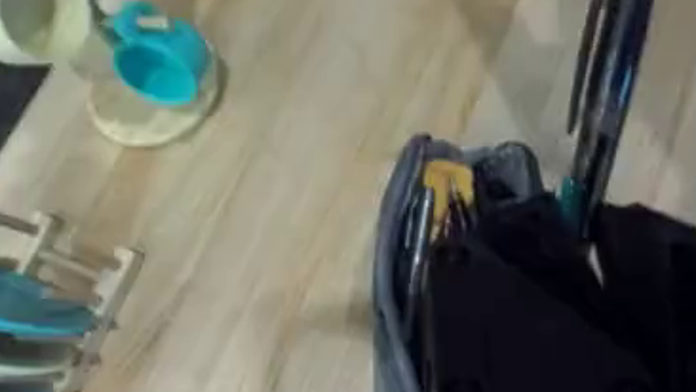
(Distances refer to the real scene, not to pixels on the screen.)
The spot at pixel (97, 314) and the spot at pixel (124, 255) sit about 4.0cm from each other.
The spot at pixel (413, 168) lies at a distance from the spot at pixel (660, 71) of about 20.6cm.
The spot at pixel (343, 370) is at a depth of 45.1cm.
